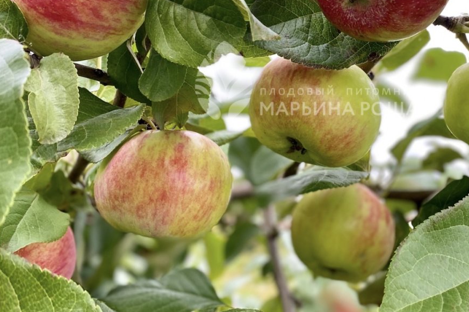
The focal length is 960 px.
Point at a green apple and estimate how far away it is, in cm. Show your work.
Position in the image: (164, 184)
Edge pixels: (94, 192), (231, 177)
Size in pixels = sqrt((231 - 94)^2 + (192 - 177)^2) = 138 px
Physical size: about 7.0 cm
Distance = focal length * physical size / size in pixels = 960 * 7.0 / 138 = 48.7 cm
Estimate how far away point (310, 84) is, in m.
0.496
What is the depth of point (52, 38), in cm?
43.6
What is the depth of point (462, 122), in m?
0.498
